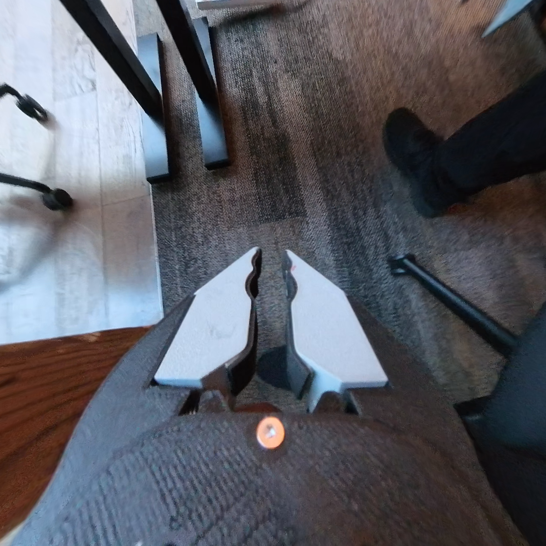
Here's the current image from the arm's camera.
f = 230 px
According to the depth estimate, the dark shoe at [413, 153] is 60.0 centimetres from the camera.
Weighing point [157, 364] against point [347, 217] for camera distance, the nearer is point [157, 364].
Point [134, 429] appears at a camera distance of 5.4 centimetres.
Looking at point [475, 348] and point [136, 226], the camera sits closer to point [475, 348].
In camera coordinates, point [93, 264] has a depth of 71.0 centimetres.
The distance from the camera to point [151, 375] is 6.5 centimetres.
